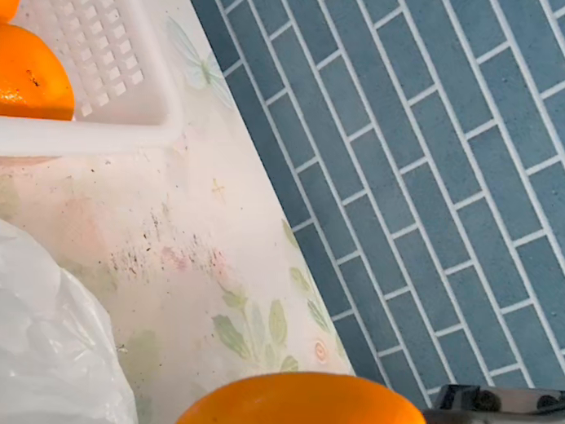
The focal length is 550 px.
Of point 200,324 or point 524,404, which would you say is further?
point 200,324

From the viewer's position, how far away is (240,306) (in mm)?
518

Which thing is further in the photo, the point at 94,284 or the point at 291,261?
the point at 291,261

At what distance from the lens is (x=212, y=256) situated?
51.3 centimetres

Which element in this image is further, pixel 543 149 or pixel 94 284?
pixel 543 149

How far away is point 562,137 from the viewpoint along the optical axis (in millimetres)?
595

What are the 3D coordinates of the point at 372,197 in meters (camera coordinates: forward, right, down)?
(0.693, 0.112, -0.012)

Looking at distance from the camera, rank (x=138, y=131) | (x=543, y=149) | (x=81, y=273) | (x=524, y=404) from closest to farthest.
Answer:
(x=524, y=404) → (x=138, y=131) → (x=81, y=273) → (x=543, y=149)

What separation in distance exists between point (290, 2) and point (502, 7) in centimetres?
25.0

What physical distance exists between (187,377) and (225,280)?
116 mm

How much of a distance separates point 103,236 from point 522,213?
1.499ft

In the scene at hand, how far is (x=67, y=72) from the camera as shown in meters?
0.38

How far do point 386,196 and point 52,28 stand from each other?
0.43 meters

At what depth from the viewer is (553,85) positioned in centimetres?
59.3

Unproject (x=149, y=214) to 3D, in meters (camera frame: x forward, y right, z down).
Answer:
(0.462, -0.114, 0.005)

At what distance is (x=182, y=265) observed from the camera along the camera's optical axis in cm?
47.1

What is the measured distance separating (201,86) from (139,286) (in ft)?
0.91

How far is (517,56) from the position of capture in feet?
1.99

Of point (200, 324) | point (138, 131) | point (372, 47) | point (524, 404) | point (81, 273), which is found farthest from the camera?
point (372, 47)

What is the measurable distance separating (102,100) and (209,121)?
0.803ft

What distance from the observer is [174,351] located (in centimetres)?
42.2

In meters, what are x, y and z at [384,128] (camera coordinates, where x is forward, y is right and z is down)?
(0.676, 0.122, -0.090)

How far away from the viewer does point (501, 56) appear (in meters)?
0.61
